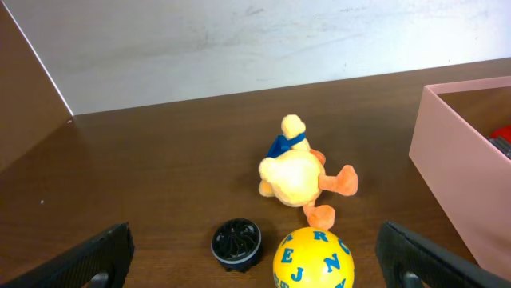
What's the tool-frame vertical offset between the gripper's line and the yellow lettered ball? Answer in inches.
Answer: 4.0 down
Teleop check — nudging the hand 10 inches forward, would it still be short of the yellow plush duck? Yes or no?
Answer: no
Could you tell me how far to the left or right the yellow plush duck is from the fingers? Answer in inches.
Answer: 1.7 to the right
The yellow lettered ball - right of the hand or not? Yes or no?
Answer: yes
